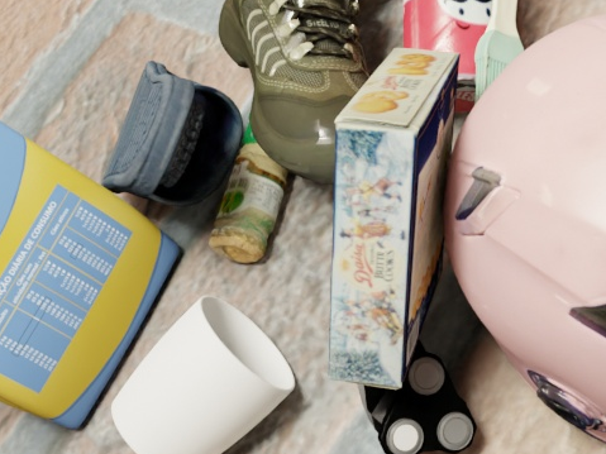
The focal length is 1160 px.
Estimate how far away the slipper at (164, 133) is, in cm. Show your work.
Edge pixels: (197, 83), (152, 200)
Actual size across the view ~ 8.8 cm
Size in pixels = sqrt((197 - 152)**2 + (200 - 83)**2) = 125 px
Depth = focal length * actual size / size in pixels = 1160 * 8.8 / 125 = 81.7 cm
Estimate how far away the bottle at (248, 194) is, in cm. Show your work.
Edge pixels: (248, 125), (242, 264)
Actual size across the view ~ 9.8 cm
Size in pixels = sqrt((248 - 242)**2 + (264 - 125)**2) = 139 px
Depth = focal length * actual size / size in pixels = 1160 * 9.8 / 139 = 81.8 cm
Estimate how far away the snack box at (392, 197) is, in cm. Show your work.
Edge pixels: (401, 48), (373, 386)
Actual size across the view ~ 18.5 cm
Size in pixels = sqrt((401 - 373)**2 + (386 - 48)**2) = 339 px
Depth = focal length * actual size / size in pixels = 1160 * 18.5 / 339 = 63.3 cm
